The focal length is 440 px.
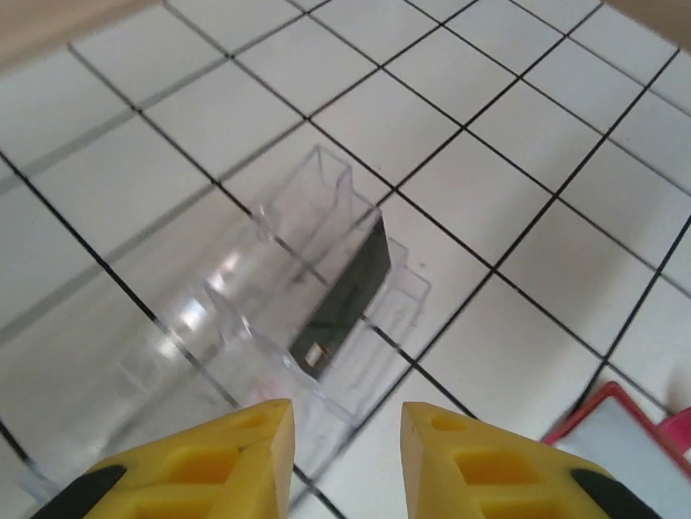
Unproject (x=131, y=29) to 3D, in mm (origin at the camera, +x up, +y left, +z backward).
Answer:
(212, 198, -400)

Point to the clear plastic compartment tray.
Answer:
[228, 305]

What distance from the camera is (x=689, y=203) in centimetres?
38.9

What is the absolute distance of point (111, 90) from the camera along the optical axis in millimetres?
365

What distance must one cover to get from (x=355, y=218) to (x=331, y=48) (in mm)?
191

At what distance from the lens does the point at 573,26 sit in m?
0.486

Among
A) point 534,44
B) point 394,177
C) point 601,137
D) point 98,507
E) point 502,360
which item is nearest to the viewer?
point 98,507

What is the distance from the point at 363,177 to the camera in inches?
14.07

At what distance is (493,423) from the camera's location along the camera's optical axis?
28.3 cm

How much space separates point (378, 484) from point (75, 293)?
0.229 metres

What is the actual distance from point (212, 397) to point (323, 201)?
0.535 feet

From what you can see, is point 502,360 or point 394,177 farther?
point 394,177

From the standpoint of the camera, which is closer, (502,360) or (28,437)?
(28,437)

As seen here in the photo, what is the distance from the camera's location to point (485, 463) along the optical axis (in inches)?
2.85

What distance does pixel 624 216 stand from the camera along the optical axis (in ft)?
1.225

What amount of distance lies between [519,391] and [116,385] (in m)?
0.260

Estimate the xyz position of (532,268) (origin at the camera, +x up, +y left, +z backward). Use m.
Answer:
(-0.007, -0.145, -0.339)

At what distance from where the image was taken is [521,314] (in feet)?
1.050
